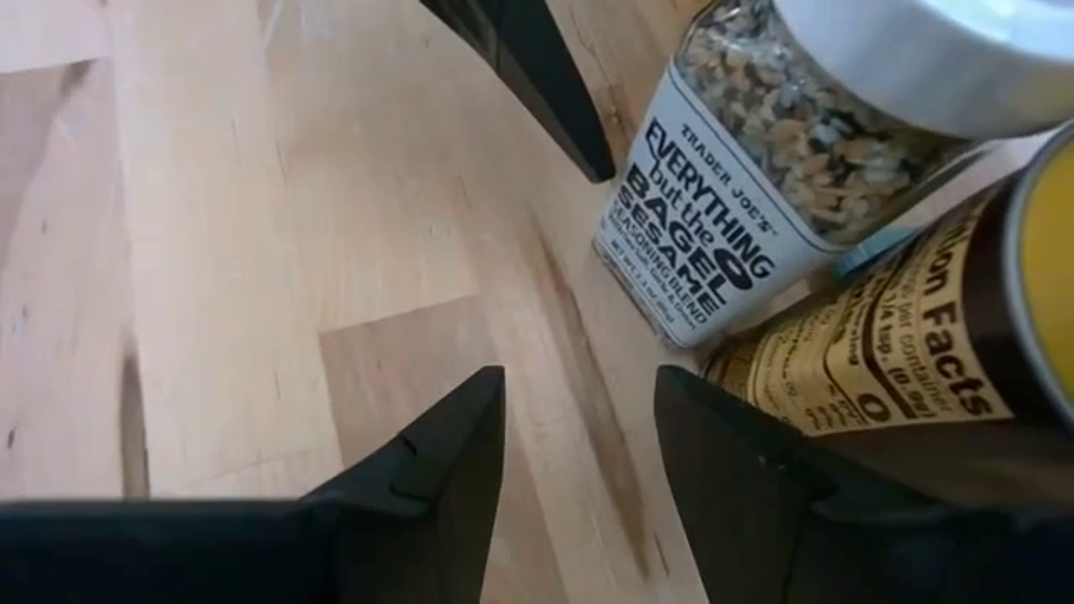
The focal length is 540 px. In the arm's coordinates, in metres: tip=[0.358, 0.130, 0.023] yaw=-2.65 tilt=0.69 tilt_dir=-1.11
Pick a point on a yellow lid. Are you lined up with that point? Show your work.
Yellow lid: at (1051, 269)
Spot straight below the gripper: (571, 416)
Gap right in the image: about 0.042 m
Gap up in the image: about 0.005 m
Image right, in the arm's axes = (cos(yaw), sin(yaw)) = (cos(-2.65), sin(-2.65)) = (-0.882, -0.472)
Image up, in the arm's axes = (-sin(yaw), cos(yaw)) = (0.472, -0.882)
Move = gap right * image right + gap up * image up = 0.042 * (-0.882, -0.472) + 0.005 * (0.472, -0.882) = (-0.035, -0.024) m
Goal = tip + move = (0.358, 0.130) + (-0.035, -0.024) = (0.323, 0.106) m
Length of the move = sqrt((-0.035)^2 + (-0.024)^2) = 0.042 m
Lined up (within 0.02 m)? 0.042 >= 0.02, so no
